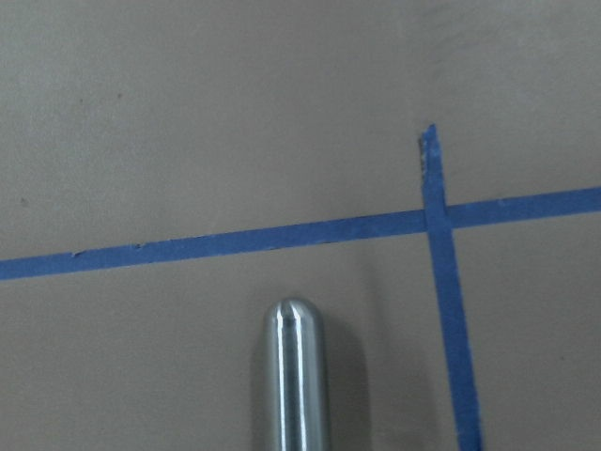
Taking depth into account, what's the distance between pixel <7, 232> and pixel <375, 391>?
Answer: 19.0 centimeters
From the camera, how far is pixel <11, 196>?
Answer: 21.8 centimeters
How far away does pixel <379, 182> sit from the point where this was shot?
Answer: 18.8 centimeters
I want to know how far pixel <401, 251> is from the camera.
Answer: 18.2 centimeters
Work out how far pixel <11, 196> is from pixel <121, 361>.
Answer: 10.2 centimeters
